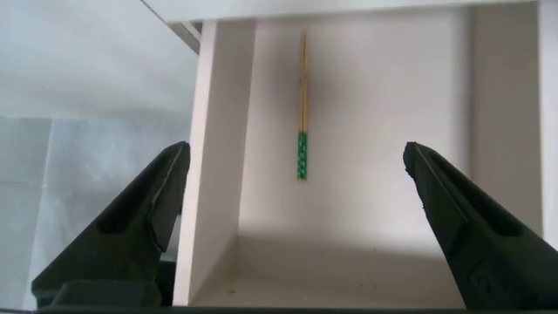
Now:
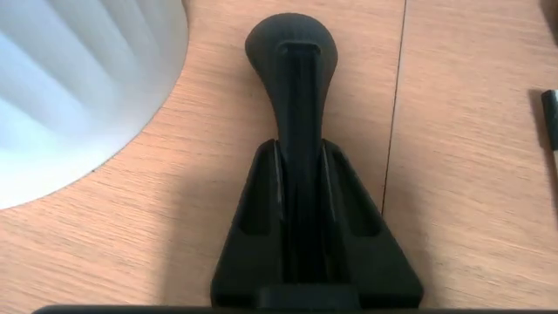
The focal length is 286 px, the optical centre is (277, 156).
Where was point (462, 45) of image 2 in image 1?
out of view
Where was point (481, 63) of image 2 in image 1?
out of view
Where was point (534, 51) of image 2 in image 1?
out of view
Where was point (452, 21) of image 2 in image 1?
out of view
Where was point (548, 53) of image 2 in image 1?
out of view
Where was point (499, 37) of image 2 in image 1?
out of view
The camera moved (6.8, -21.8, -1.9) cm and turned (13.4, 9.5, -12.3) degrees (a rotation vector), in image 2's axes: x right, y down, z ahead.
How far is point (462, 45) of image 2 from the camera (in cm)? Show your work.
In image 1: out of view, so can't triangulate
Estimated depth ≈ 16.5 cm
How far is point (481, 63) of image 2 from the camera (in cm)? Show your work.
In image 1: out of view, so can't triangulate
Estimated depth ≈ 16.1 cm
